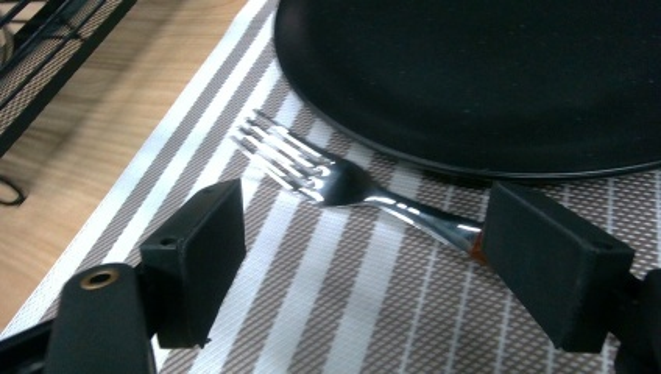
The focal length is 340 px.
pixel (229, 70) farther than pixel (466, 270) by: 89 millimetres
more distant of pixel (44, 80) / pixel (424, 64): pixel (44, 80)
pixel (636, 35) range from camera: 137 millimetres
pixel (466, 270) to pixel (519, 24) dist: 119 millimetres
